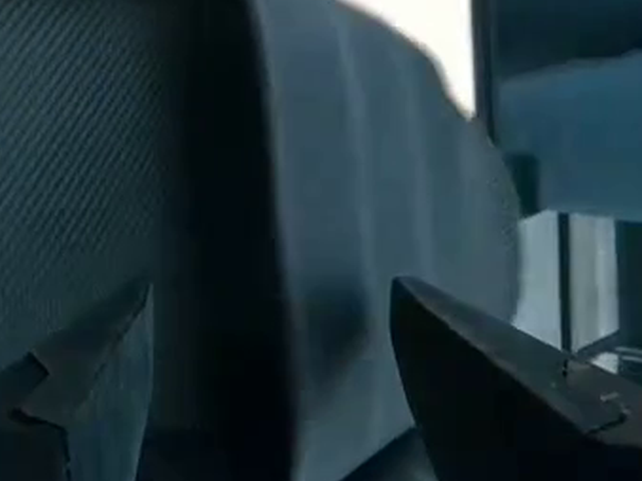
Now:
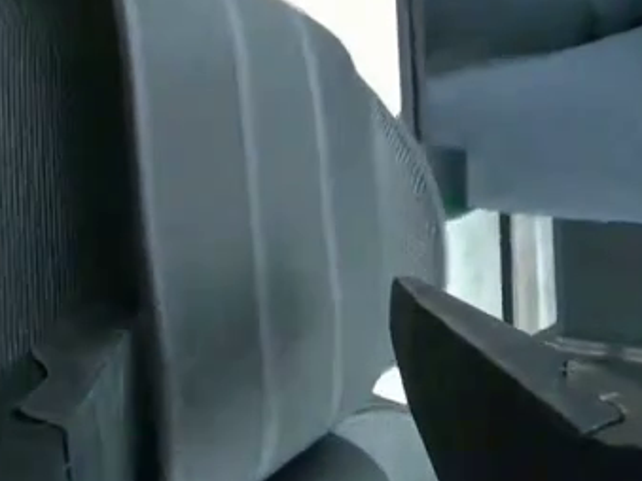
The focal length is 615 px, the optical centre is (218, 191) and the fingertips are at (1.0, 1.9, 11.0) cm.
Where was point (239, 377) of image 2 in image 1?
[343, 369]
